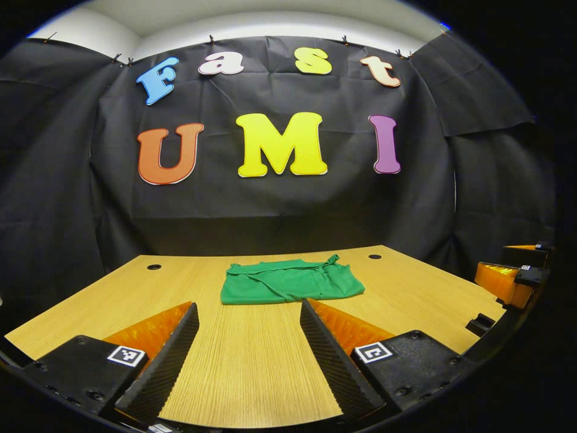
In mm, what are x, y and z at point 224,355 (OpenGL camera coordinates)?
(-94, -267, -232)

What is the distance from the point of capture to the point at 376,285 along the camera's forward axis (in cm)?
47.1

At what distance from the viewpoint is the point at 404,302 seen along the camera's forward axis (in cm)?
37.4

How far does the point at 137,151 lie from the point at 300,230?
0.781 meters

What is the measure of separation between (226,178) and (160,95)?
1.950 feet

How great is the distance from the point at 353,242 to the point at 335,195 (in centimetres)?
23.9

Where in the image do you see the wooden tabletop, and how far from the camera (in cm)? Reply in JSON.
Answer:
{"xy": [243, 361], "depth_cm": 22.5}

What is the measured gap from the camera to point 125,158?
1.820 ft

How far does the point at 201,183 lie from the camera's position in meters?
0.643

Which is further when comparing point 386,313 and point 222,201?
point 222,201

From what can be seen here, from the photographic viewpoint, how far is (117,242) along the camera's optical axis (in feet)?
1.889

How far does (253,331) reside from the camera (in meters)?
0.306

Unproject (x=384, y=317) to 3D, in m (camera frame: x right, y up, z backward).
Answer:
(0.223, -0.244, -0.329)

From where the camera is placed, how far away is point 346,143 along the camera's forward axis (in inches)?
28.38

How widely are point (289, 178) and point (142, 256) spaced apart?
0.675 meters

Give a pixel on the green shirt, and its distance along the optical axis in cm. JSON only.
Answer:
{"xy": [290, 283], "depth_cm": 48.9}

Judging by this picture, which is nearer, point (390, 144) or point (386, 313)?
point (386, 313)

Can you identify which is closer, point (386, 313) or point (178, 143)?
point (386, 313)

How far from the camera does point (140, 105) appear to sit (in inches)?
21.68
